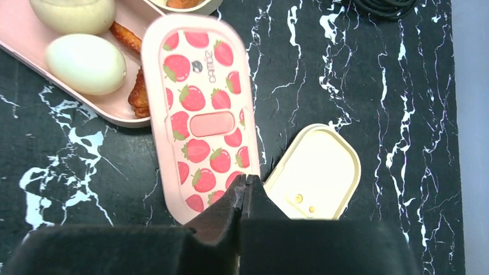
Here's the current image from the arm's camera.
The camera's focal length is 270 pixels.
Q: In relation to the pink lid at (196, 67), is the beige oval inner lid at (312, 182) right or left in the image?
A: right
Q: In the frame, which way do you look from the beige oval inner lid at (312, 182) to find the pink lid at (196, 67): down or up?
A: up
